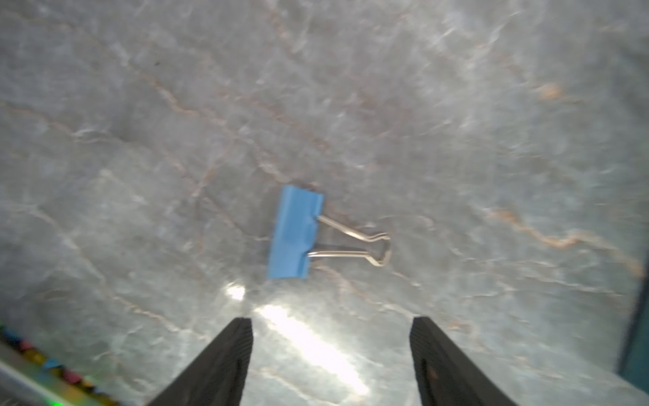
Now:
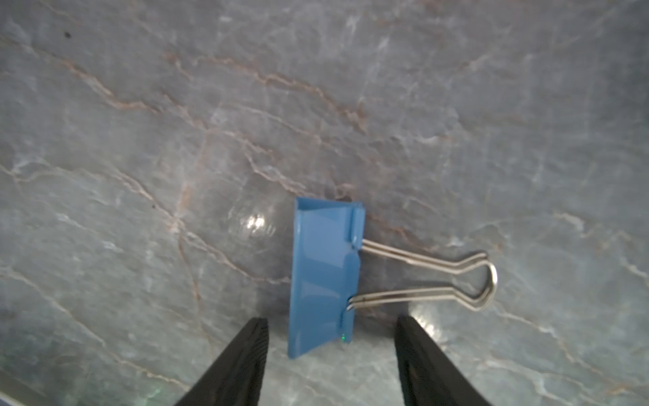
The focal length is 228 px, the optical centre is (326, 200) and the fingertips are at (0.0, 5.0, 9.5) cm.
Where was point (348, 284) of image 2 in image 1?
[307, 244]
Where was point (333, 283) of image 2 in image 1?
[298, 242]
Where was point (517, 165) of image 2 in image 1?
[401, 187]
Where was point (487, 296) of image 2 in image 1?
[385, 260]
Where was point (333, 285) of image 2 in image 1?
[298, 243]
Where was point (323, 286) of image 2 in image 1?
[292, 244]
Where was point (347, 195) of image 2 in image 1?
[314, 188]
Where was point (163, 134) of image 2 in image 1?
[204, 133]
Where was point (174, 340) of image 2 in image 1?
[170, 279]
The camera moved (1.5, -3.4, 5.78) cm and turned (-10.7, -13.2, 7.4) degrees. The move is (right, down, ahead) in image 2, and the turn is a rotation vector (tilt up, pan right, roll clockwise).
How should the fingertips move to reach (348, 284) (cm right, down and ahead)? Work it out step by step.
Match in image 1: (307, 244)
Lens distortion: small
Without the rotation = (307, 244) rotated by (10.7, 13.2, -7.4) degrees = (363, 200)
Parallax in y = 200 − 284 = -84 px
Pixels from centre = 200 − 200 = 0 px
Depth = (focal length × move down − pixels from centre × move ahead) ÷ parallax = (228 × (-3.4) − 0 × 5.78) ÷ (-84) = (-775.2 − 0) ÷ (-84) = -775.2 ÷ (-84) = 9.2 cm
Right of the camera ≈ 0.9 cm
Down from the camera ≈ 3.2 cm
From the fingertips = (right, down, depth) − fingertips = (0.9, 3.2, 9.2) − (0.0, 5.0, 9.5) = (0.9, -1.8, -0.3) cm
Would the fingertips close on that exact spot? maybe
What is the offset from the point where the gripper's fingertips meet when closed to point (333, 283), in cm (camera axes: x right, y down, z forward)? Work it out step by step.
Match in image 1: (298, 242)
Lens distortion: small
Without the rotation = (298, 242) rotated by (10.7, 13.2, -7.4) degrees = (354, 199)
Parallax in y = 199 − 283 = -84 px
Pixels from centre = 199 − 200 = -1 px
Depth = (focal length × move down − pixels from centre × move ahead) ÷ parallax = (228 × (-3.4) − (-1) × 5.78) ÷ (-84) = (-775.2 − (-5.78)) ÷ (-84) = -769.42 ÷ (-84) = 9.2 cm
Right of the camera ≈ 0.3 cm
Down from the camera ≈ 3.1 cm
From the fingertips = (right, down, depth) − fingertips = (0.3, 3.1, 9.2) − (0.0, 5.0, 9.5) = (0.3, -1.9, -0.3) cm
Would the fingertips close on that exact spot? no
